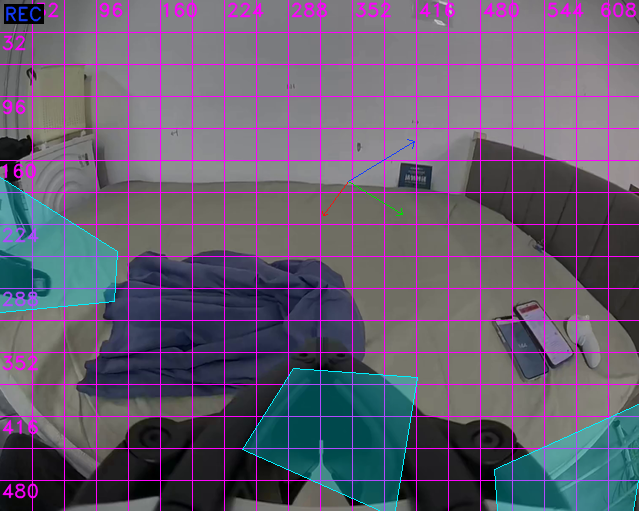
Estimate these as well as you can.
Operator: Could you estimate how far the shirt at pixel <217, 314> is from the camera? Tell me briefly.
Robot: That's 32.7 cm.
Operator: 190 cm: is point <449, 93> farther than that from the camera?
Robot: no
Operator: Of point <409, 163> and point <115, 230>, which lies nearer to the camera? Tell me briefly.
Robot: It looks like point <115, 230> is nearer.
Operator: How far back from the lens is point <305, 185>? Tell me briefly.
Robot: The camera is 106.7 cm from point <305, 185>.
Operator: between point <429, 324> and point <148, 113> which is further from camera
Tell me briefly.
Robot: Point <148, 113> sits farther back.
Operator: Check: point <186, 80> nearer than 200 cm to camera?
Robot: yes
